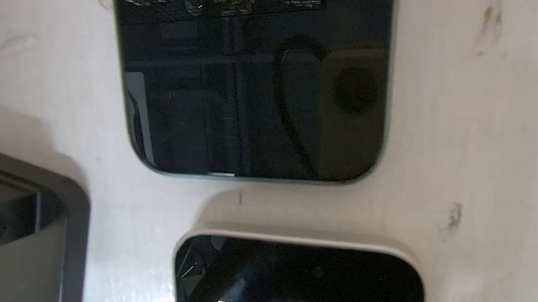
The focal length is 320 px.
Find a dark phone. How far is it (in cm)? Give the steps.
Pixel: (255, 49)
Endpoints: (119, 41), (391, 41)
Span in pixels = 391 - 119 = 272 px
Real span ≈ 6.9 cm
Depth = focal length × real span / span in pixels = 320 × 6.9 / 272 = 8.1 cm
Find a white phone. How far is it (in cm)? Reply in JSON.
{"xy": [296, 277], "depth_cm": 8.9}
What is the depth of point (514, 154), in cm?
8.3
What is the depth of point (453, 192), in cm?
8.8
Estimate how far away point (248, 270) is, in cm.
9.1
